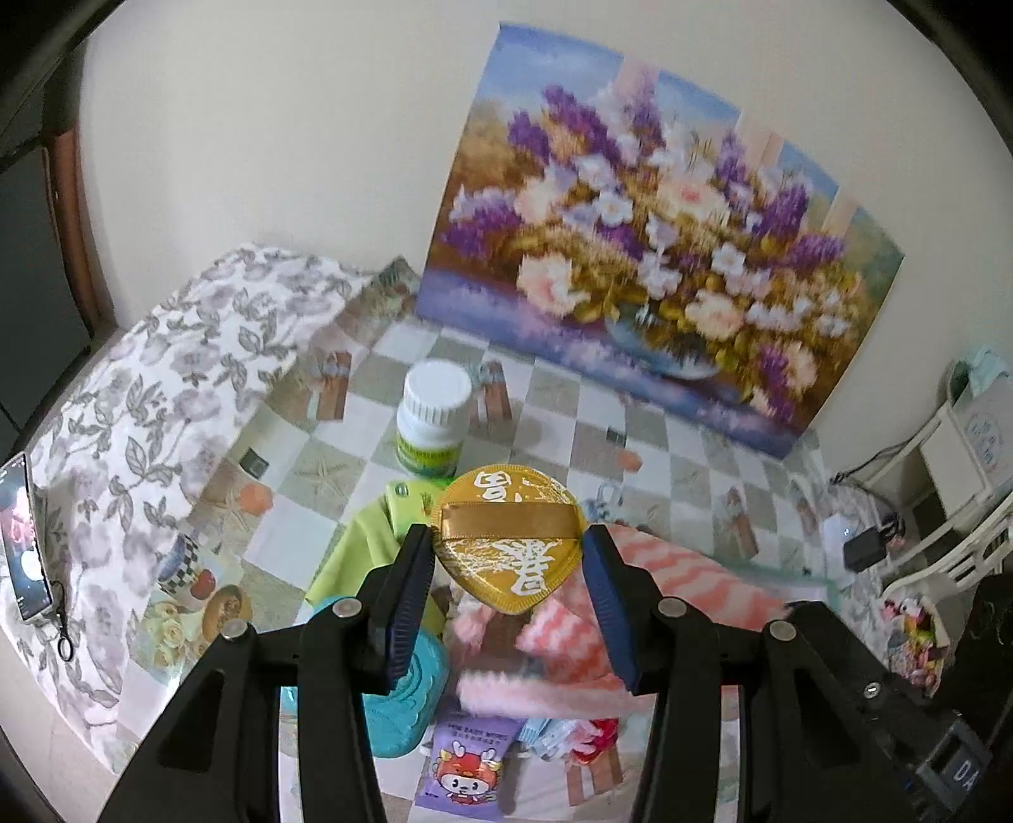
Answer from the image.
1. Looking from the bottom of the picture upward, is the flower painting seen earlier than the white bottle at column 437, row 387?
no
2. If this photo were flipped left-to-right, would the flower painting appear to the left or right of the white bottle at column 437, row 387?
left
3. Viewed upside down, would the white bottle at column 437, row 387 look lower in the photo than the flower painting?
no
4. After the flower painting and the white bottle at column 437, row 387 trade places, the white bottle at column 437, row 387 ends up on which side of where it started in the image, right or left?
right
